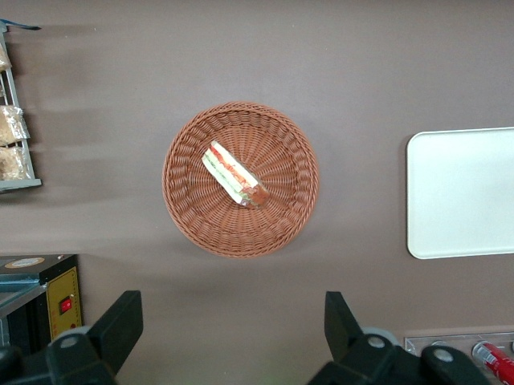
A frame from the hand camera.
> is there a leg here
no
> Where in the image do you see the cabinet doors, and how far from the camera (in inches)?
no cabinet doors in this image
